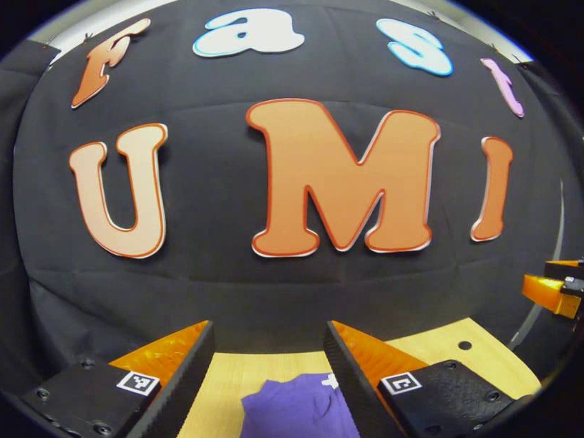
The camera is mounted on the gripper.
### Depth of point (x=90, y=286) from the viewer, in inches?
15.1in

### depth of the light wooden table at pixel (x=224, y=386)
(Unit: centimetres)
43.1cm

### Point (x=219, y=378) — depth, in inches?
18.1in

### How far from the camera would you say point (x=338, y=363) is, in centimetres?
10.2cm

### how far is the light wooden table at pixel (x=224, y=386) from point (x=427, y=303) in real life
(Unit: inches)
22.7in

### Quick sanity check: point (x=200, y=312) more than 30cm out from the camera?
Yes

